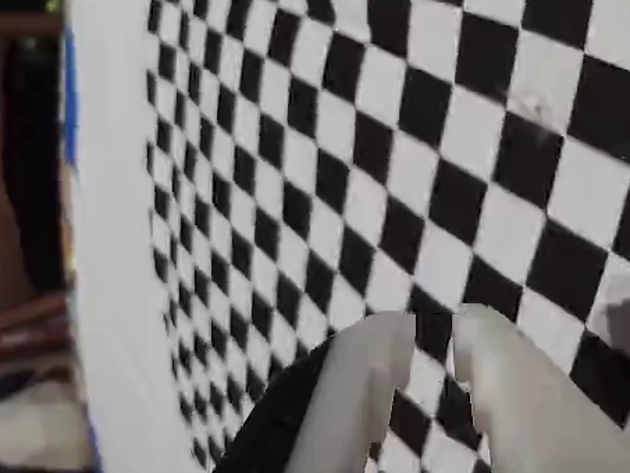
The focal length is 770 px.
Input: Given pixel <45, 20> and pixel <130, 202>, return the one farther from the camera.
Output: Between pixel <130, 202> and pixel <45, 20>, the one that lies farther from the camera is pixel <45, 20>.
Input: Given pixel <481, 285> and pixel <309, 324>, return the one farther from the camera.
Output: Between pixel <309, 324> and pixel <481, 285>, the one that lies farther from the camera is pixel <309, 324>.
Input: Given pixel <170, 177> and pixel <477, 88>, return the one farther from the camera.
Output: Between pixel <477, 88> and pixel <170, 177>, the one that lies farther from the camera is pixel <170, 177>.
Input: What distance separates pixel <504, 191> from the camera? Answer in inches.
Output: The camera is separated from pixel <504, 191> by 7.2 inches.
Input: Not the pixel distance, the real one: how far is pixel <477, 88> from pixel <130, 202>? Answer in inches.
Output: The actual distance between pixel <477, 88> and pixel <130, 202> is close to 12.5 inches.
